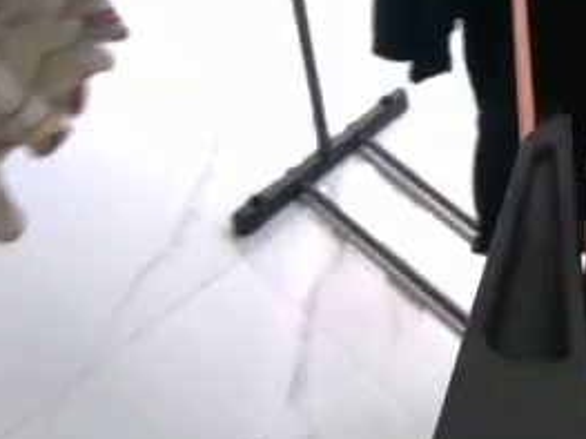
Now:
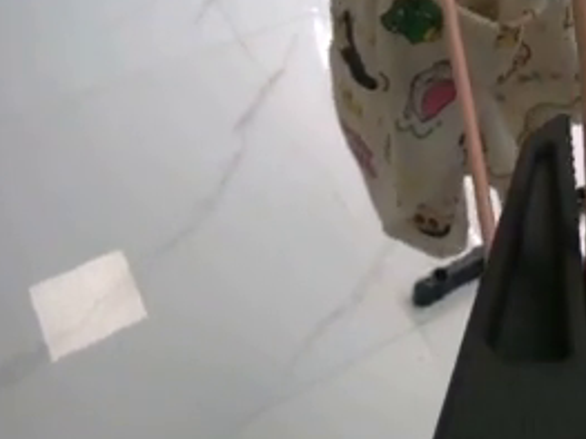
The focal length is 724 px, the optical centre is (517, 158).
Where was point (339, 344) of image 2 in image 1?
[164, 289]
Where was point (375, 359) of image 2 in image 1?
[204, 296]
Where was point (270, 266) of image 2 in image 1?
[75, 229]
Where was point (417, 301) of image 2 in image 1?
[238, 232]
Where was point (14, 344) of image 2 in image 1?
out of view
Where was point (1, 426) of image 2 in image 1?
out of view
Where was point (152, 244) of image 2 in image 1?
out of view
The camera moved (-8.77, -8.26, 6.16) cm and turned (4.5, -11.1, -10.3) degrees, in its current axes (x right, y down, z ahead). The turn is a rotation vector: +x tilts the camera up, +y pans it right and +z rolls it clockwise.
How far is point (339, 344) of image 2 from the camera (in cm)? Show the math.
In image 1: (164, 289)
Lens distortion: small
Without the rotation = (164, 289) rotated by (-4.5, 11.1, 10.3) degrees = (299, 287)
Parallax in y = 287 - 344 = -57 px
Pixels from centre = 287 - 158 = 129 px
Depth = (focal length * move down - pixels from centre * move ahead) / parallax = (724 * (-8.26) - 129 * 6.16) / (-57) = (-5980.24 - 794.64) / (-57) = -6774.88 / (-57) = 118.9 cm
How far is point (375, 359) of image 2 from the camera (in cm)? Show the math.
In image 1: (204, 296)
Lens distortion: small
Without the rotation = (204, 296) rotated by (-4.5, 11.1, 10.3) degrees = (332, 301)
Parallax in y = 301 - 359 = -58 px
Pixels from centre = 301 - 158 = 143 px
Depth = (focal length * move down - pixels from centre * move ahead) / parallax = (724 * (-8.26) - 143 * 6.16) / (-58) = (-5980.24 - 880.88) / (-58) = -6861.12 / (-58) = 118.3 cm
